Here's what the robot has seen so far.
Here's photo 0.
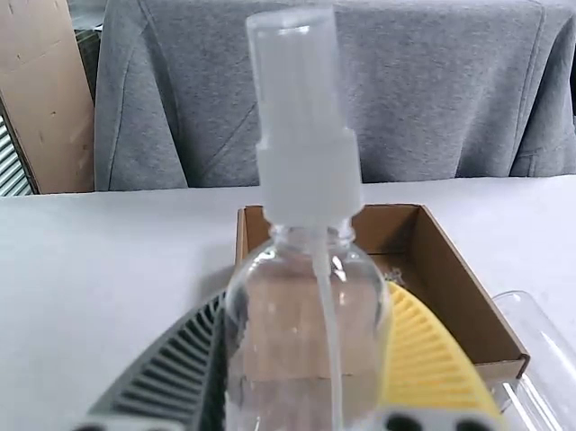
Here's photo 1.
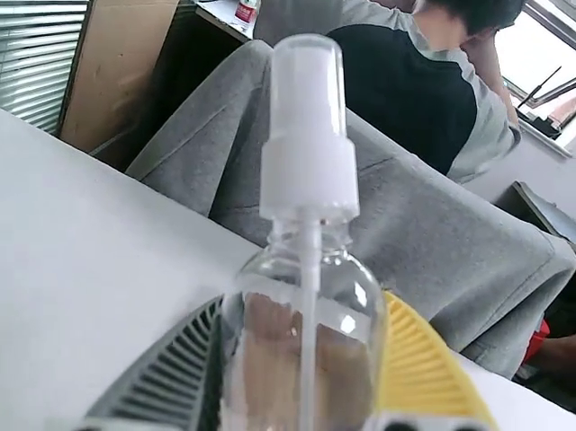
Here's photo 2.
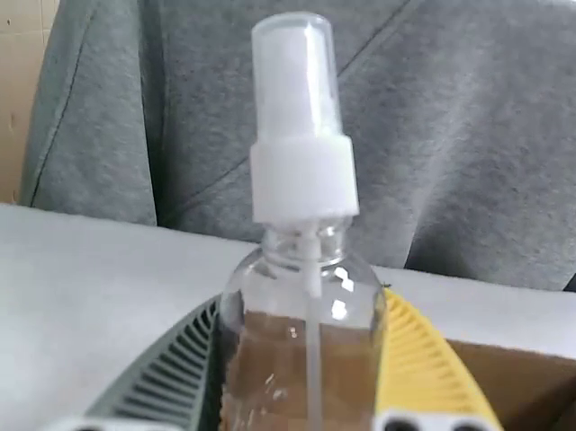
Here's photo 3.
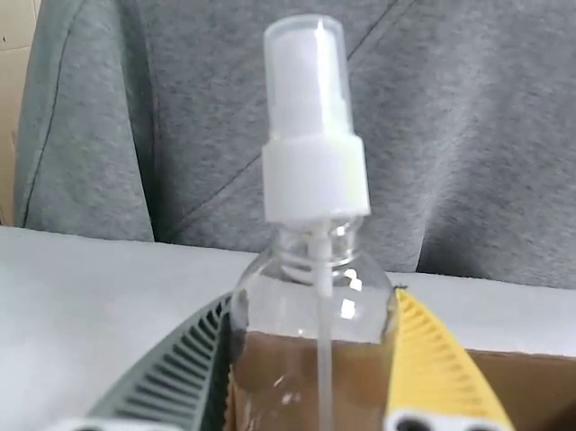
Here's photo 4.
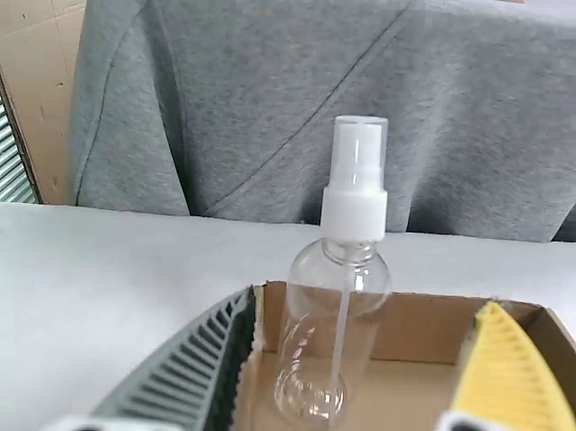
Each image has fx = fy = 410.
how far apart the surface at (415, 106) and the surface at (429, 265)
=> 12.3 cm
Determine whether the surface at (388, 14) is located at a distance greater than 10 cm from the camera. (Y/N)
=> Y
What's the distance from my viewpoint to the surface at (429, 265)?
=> 32.1 cm
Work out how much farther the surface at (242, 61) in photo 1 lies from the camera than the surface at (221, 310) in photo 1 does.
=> 32.9 cm
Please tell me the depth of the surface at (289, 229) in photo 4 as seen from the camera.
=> 32.9 cm
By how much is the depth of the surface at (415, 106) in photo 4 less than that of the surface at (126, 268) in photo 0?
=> 5.3 cm
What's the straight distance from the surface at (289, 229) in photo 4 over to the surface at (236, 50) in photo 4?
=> 14.0 cm
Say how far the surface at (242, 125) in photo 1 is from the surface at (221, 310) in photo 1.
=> 38.8 cm
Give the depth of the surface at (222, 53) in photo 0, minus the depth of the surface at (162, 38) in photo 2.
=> 14.2 cm
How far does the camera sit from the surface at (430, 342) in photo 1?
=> 9.5 cm
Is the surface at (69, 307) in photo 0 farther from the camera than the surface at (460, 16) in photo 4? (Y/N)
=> Y
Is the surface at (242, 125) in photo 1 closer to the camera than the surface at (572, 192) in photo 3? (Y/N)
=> N
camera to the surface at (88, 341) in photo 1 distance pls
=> 29.6 cm
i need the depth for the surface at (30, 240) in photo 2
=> 24.6 cm
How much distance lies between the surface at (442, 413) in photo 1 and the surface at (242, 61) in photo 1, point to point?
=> 42.4 cm
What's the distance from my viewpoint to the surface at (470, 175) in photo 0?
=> 52.9 cm
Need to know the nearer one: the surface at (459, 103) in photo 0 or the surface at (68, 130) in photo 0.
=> the surface at (459, 103) in photo 0
